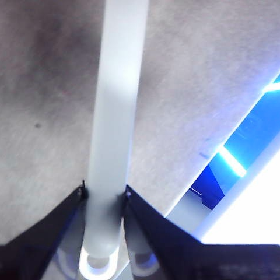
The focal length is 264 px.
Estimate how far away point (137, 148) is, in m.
0.245
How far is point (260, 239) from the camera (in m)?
0.258
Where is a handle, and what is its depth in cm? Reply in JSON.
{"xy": [114, 116], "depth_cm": 11.1}
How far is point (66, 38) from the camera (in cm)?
23.5
